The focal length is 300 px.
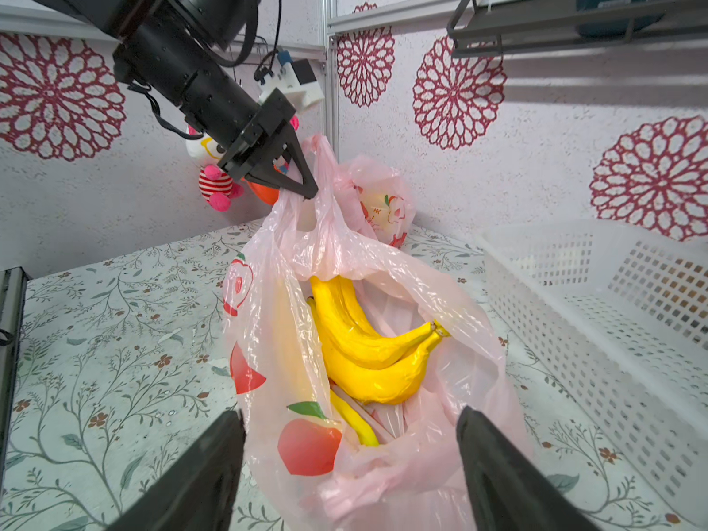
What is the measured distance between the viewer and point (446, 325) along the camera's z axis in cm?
25.1

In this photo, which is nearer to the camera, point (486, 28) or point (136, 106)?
point (486, 28)

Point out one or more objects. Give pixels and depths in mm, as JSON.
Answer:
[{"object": "pink plastic bag", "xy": [280, 321], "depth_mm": 278}, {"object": "yellow banana", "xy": [367, 348], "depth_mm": 287}]

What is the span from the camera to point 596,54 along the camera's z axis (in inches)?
17.53

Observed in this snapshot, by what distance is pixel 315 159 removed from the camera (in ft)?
1.177

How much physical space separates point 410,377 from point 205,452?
21.7 centimetres

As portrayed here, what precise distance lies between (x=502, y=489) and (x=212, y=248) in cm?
65.0

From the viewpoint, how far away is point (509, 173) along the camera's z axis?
0.588 m

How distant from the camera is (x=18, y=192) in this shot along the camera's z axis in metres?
0.520

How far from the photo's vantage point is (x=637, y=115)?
1.432ft

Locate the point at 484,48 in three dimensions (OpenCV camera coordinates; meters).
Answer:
(0.203, -0.315, 0.457)

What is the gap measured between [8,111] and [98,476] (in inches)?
22.83

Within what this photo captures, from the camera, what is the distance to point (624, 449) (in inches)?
10.52

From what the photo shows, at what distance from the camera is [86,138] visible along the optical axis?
553 millimetres

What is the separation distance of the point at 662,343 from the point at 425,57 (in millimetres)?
620

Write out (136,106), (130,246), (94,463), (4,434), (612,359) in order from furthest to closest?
1. (130,246)
2. (136,106)
3. (4,434)
4. (94,463)
5. (612,359)

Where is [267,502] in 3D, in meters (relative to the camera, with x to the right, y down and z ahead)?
(-0.070, 0.177, 0.241)

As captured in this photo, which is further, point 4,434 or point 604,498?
point 4,434
